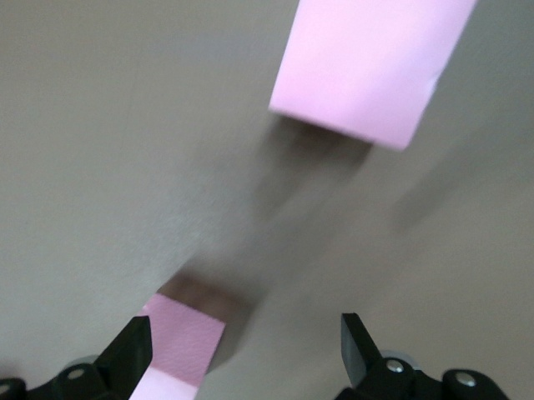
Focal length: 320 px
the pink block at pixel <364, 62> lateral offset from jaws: right by 1.8 inches
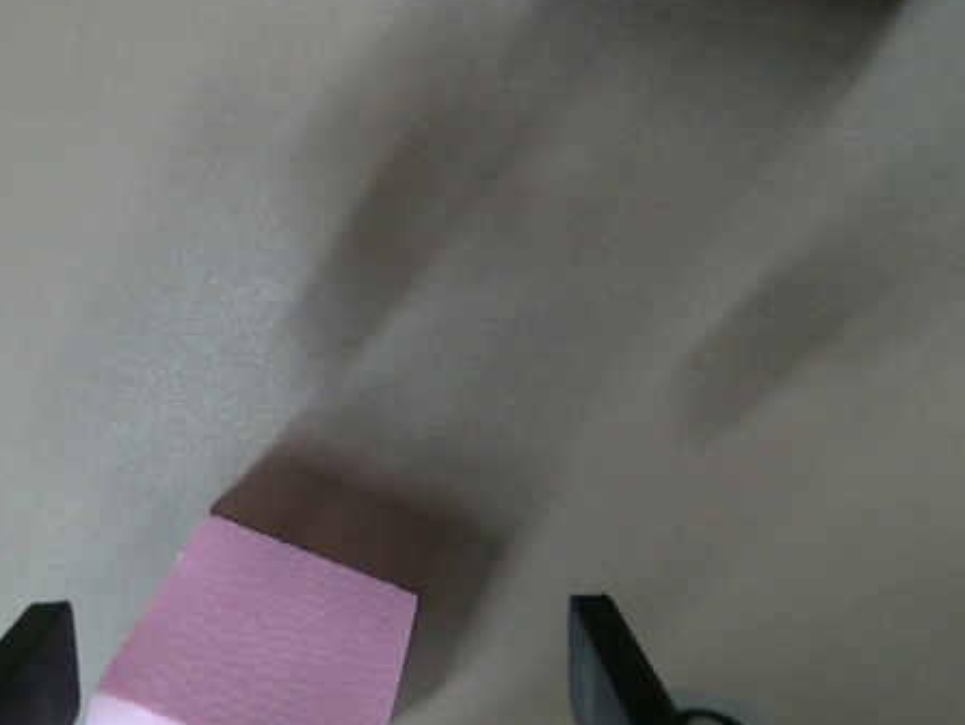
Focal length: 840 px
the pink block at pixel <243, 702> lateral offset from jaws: left by 0.7 inches
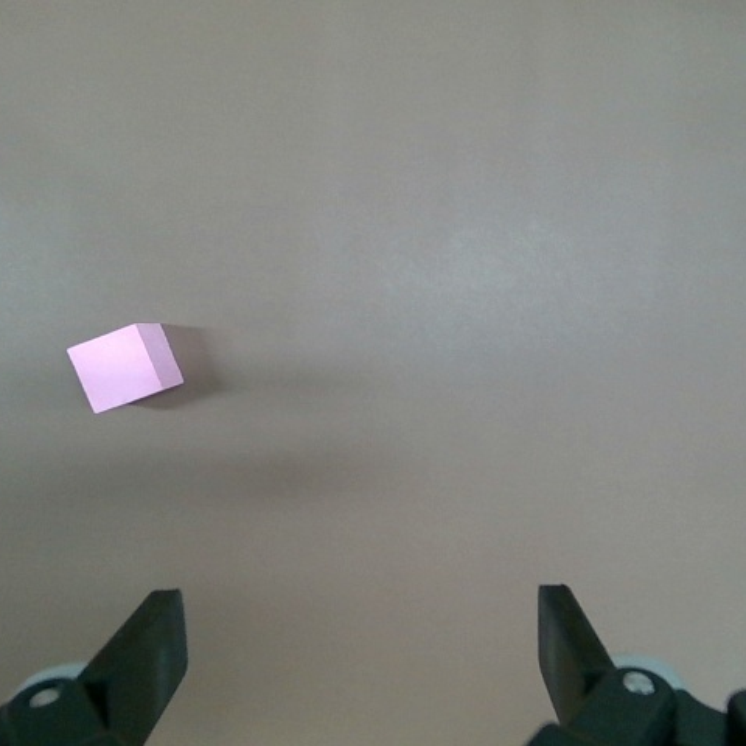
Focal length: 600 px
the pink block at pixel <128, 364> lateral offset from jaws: left by 8.4 inches
